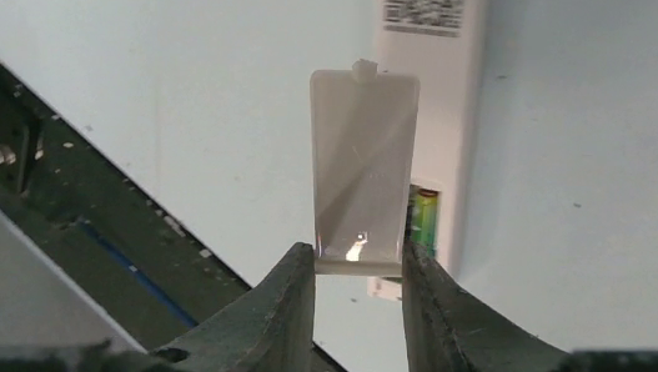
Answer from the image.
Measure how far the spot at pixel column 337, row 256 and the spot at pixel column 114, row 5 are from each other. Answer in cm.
19.6cm
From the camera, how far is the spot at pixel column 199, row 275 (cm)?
Roughly 32.0cm.
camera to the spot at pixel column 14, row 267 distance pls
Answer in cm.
About 43.2cm.
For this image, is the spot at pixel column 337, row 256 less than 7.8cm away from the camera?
no
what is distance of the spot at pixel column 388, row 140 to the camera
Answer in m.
About 0.125m from the camera.
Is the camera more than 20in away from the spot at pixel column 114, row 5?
no
